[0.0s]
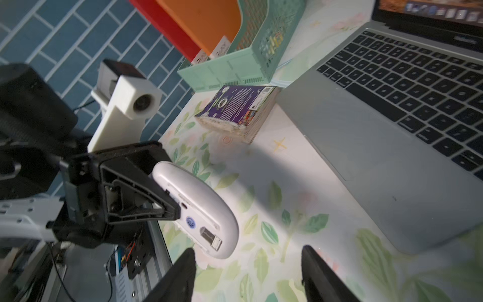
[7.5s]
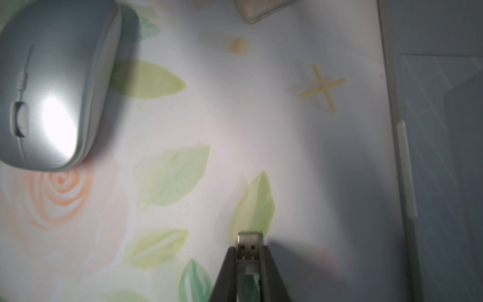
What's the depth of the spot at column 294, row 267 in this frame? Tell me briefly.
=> 100 mm, roughly.
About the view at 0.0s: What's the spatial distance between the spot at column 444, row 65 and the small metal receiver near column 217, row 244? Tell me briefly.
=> Close to 341 mm.
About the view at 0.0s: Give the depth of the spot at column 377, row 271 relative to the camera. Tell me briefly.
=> Around 172 mm.
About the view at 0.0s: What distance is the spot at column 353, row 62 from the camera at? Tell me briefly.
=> Depth: 299 mm.
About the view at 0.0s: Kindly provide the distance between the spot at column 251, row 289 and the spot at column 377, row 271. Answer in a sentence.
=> It comes to 148 mm.
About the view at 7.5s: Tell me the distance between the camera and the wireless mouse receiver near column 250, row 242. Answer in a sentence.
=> I'd estimate 98 mm.
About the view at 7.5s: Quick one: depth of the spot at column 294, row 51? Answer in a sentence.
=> Its depth is about 122 mm.
